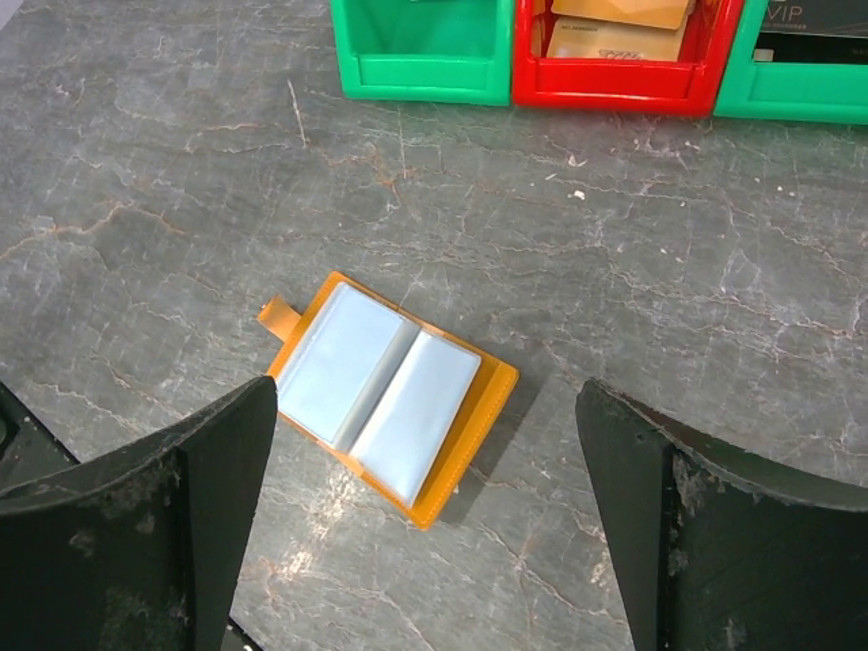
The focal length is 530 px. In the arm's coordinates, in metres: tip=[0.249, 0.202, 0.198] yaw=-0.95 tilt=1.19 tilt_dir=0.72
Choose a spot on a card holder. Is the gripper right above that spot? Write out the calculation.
Card holder: pixel (391, 396)
Spot straight below the gripper: (498, 440)
Gap right in the picture: about -0.064 m
Gap up in the picture: about 0.027 m
Picture right, in the arm's axes = (cos(yaw), sin(yaw)) = (cos(-0.95), sin(-0.95)) = (0.582, -0.813)
Picture up, in the arm's axes = (-sin(yaw), cos(yaw)) = (0.813, 0.582)
Move = gap right * picture right + gap up * picture up = -0.064 * (0.582, -0.813) + 0.027 * (0.813, 0.582) = (-0.015, 0.068) m
Target = tip + move = (0.249, 0.202) + (-0.015, 0.068) = (0.234, 0.270) m
Distance to move = sqrt((-0.015)^2 + 0.068^2) = 0.070 m
Lined up (within 0.02 m)? 0.070 >= 0.02, so no
